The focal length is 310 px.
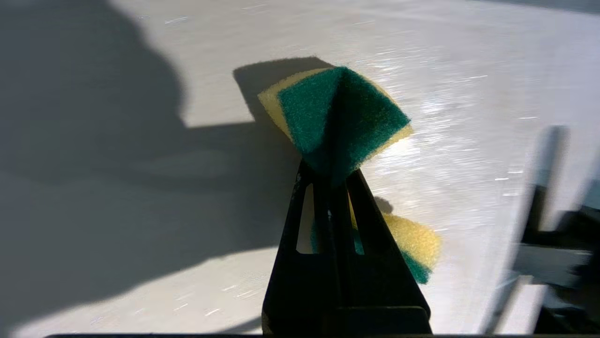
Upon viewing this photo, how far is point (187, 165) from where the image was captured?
0.146 meters

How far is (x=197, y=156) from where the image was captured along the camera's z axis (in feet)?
0.480
